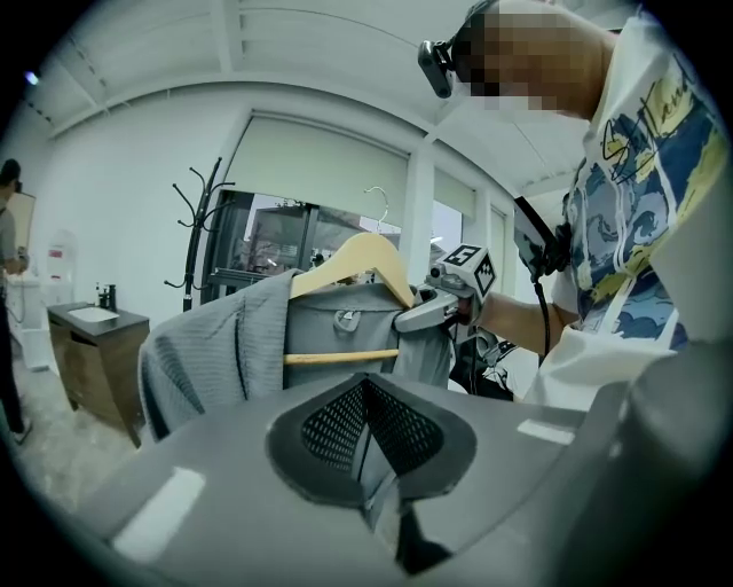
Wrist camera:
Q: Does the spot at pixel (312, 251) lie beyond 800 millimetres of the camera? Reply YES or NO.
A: YES
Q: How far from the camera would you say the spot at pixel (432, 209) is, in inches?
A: 53.5 inches
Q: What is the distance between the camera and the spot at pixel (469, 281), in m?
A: 0.241 metres
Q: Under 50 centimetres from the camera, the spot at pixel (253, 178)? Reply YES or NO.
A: NO
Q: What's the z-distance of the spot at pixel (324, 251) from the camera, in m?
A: 1.330 metres
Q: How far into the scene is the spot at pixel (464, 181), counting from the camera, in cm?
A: 161.0 centimetres
